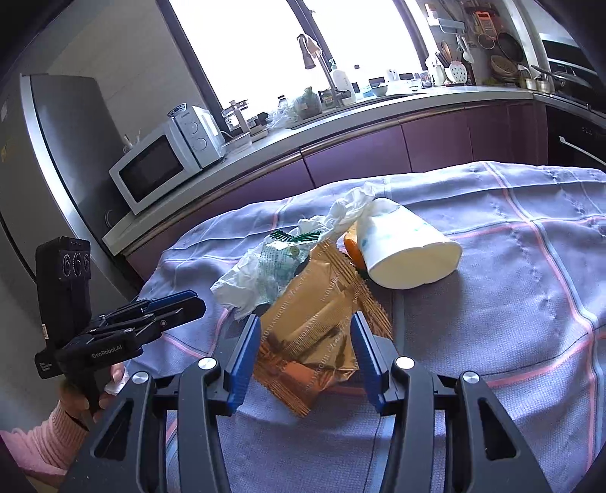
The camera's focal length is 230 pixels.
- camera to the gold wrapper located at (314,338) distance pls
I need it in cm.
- Along the camera's viewing axis, the gold wrapper located at (314,338) is 13.8 centimeters out.
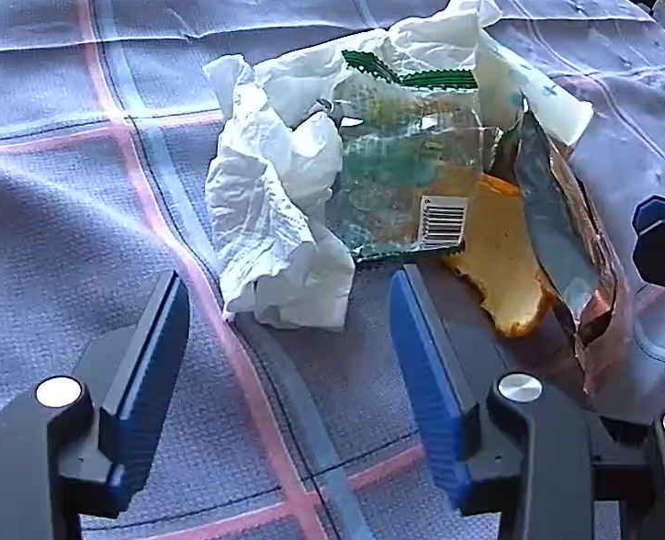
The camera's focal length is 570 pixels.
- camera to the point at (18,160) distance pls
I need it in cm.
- Along the camera's viewing axis, the point at (18,160) is 17.5 centimeters out.
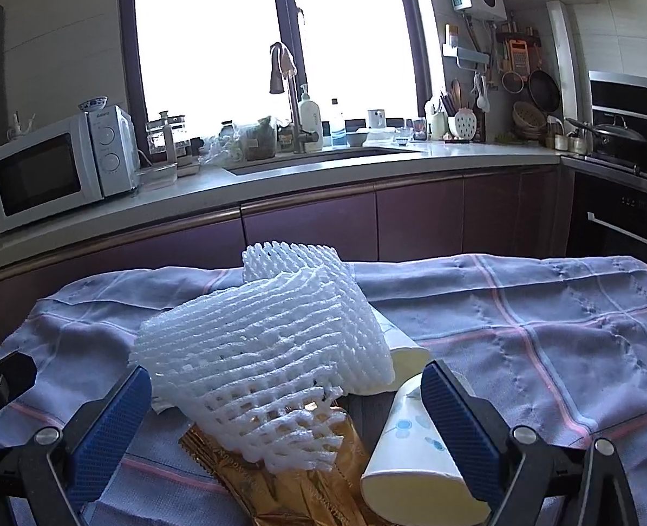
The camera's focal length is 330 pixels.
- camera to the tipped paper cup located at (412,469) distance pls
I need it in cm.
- Along the camera's viewing axis, the tipped paper cup located at (412,469) is 11.6 centimeters out.
